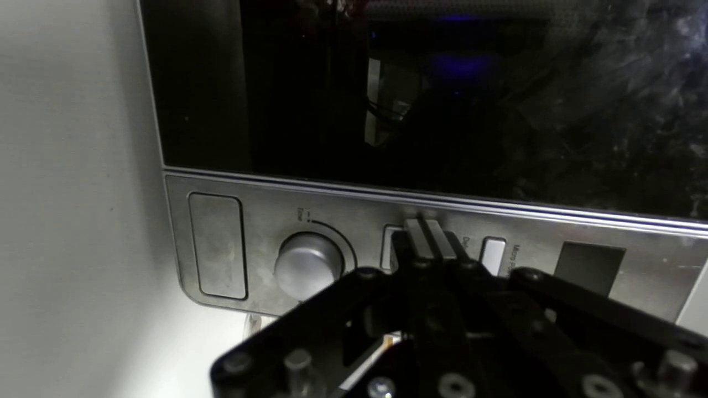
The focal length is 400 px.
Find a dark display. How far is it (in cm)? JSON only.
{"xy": [588, 261], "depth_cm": 17.0}
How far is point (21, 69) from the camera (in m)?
0.138
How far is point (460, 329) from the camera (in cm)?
9.3
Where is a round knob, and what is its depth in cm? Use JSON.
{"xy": [308, 263], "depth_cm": 18.8}
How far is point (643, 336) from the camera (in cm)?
10.0
